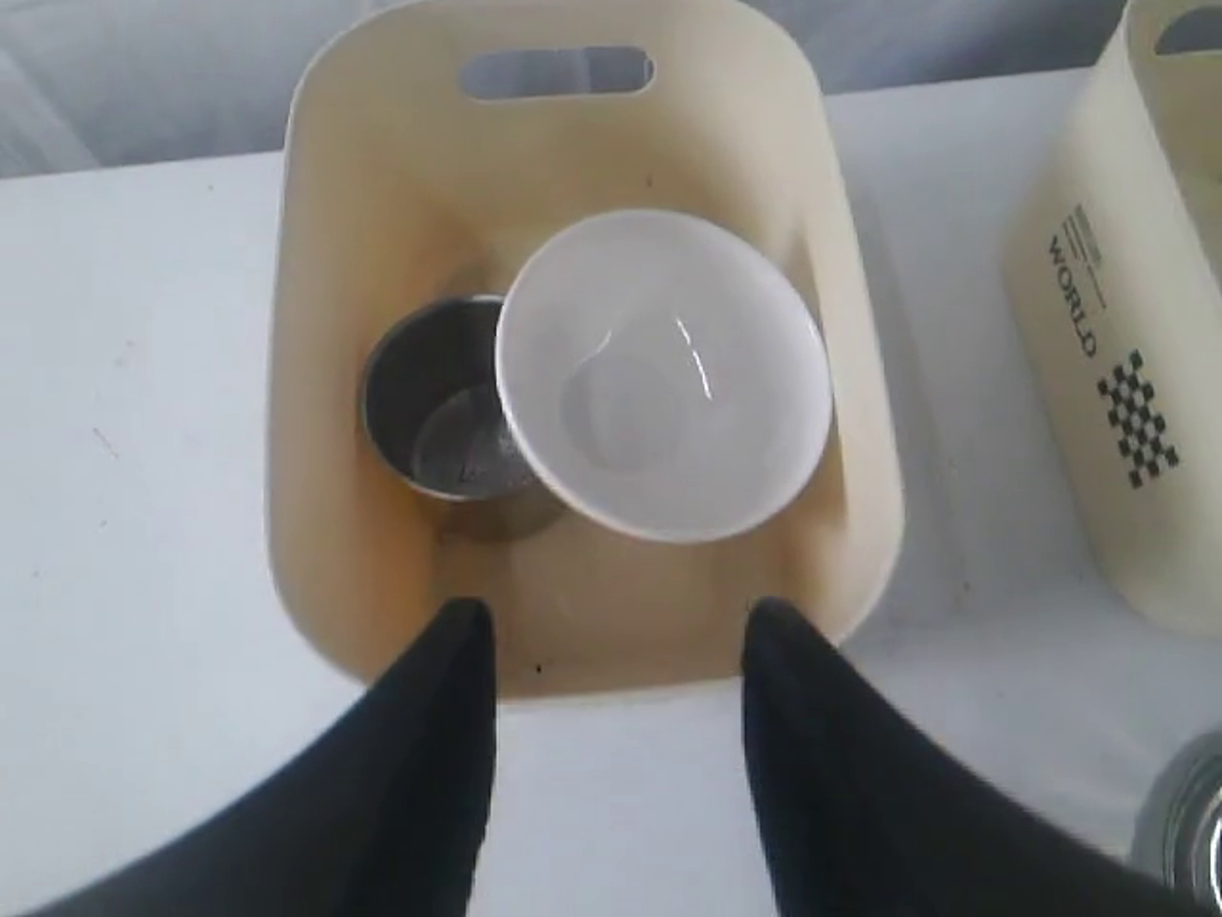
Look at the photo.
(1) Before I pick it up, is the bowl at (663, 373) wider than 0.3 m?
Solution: no
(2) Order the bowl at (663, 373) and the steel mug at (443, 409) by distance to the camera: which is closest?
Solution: the bowl
